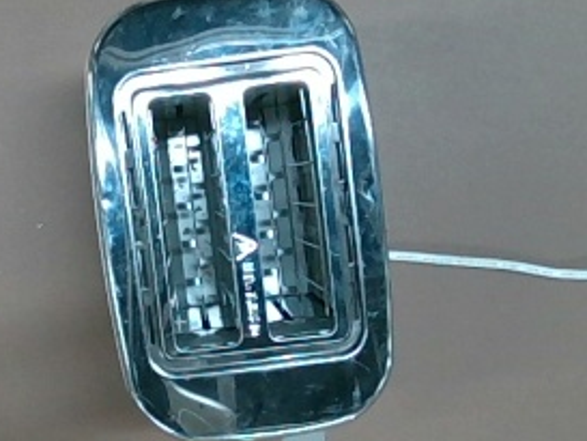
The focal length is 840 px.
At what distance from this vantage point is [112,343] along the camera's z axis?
0.628 meters

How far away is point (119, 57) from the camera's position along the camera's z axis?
44.2 centimetres

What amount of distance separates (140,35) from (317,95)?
0.101 meters

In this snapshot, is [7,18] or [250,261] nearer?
[250,261]

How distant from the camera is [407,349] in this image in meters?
0.658

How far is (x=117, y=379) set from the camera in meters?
0.629

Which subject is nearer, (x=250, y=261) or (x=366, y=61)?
(x=250, y=261)

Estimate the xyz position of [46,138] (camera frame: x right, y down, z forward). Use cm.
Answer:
(-18.7, -6.2, 61.3)

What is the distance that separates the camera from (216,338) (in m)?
0.470

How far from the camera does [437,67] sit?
2.137ft

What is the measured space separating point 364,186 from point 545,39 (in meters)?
0.268

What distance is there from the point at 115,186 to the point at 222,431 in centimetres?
15.0

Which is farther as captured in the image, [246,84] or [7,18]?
[7,18]

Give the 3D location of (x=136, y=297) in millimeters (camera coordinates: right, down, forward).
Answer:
(-87, 43, 453)

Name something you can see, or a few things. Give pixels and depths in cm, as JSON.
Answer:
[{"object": "toaster", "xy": [244, 242], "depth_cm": 45.8}]

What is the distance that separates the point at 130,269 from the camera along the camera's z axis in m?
0.450

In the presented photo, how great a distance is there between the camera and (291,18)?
1.490 feet

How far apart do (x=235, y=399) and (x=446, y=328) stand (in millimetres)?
248
